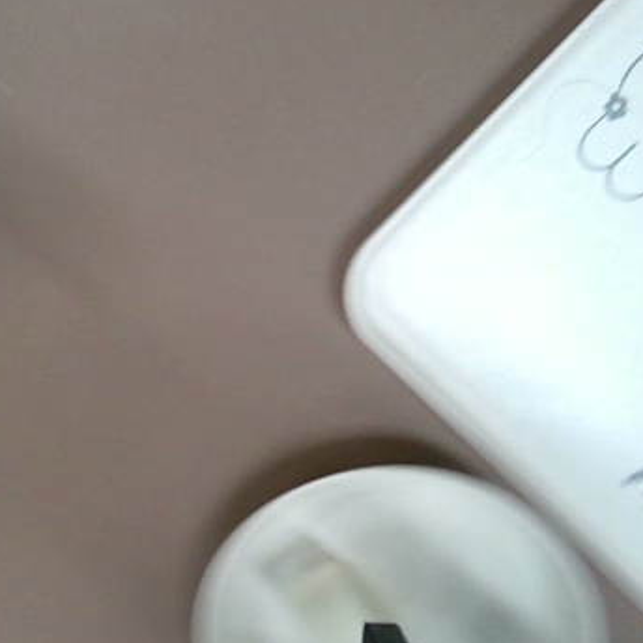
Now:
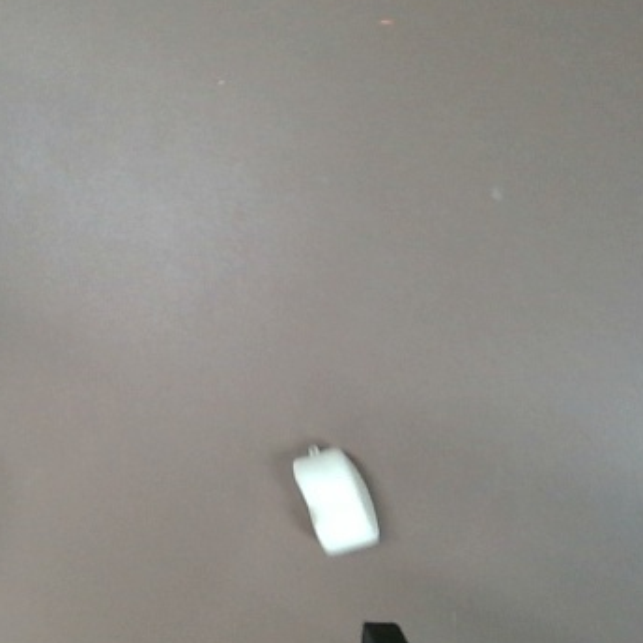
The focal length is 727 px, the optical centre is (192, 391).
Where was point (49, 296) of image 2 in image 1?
out of view
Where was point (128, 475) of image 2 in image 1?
out of view
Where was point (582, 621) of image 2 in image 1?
[162, 115]
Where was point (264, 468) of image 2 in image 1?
out of view
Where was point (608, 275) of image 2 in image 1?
out of view
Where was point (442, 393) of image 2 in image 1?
out of view
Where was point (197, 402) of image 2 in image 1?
out of view
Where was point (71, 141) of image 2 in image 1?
out of view
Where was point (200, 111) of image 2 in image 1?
out of view
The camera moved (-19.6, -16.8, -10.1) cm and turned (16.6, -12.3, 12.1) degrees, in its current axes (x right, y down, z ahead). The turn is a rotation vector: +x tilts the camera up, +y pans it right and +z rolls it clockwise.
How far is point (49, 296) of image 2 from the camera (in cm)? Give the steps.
Match in image 1: out of view, so can't triangulate
Depth by eye ≈ 48.3 cm
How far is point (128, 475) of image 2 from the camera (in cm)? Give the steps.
Match in image 1: out of view, so can't triangulate
Depth by eye ≈ 48.5 cm
